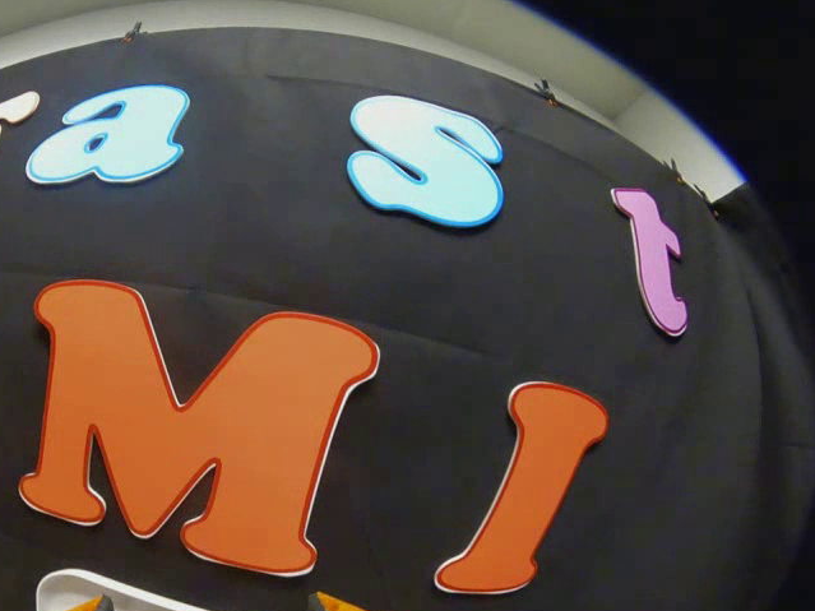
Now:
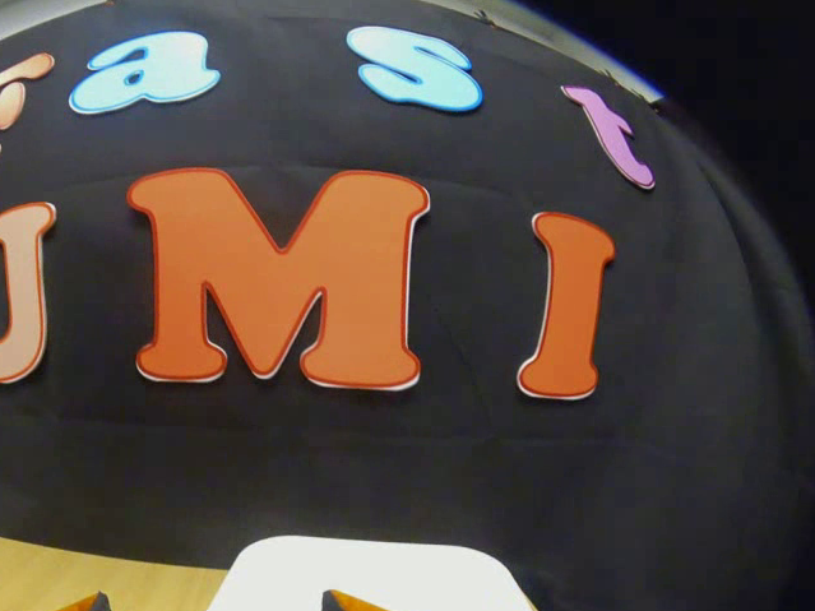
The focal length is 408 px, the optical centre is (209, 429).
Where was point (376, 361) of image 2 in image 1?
[266, 546]
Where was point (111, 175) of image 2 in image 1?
[35, 267]
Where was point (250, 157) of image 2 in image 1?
[178, 274]
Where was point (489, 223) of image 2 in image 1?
[451, 394]
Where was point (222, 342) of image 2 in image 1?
[102, 492]
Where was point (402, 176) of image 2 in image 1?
[352, 325]
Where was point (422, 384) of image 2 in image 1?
[316, 574]
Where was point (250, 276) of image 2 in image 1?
[140, 428]
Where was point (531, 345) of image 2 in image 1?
[462, 542]
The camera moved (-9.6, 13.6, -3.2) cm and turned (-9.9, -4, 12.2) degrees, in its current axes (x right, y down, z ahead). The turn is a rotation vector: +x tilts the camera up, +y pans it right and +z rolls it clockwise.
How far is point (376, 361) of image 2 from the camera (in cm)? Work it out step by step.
Match in image 1: (266, 546)
Lens distortion: too large to triangulate
Estimated depth ~ 44.8 cm
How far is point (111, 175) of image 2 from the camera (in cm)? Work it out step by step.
Match in image 1: (35, 267)
Lens distortion: too large to triangulate
Estimated depth ~ 41.3 cm
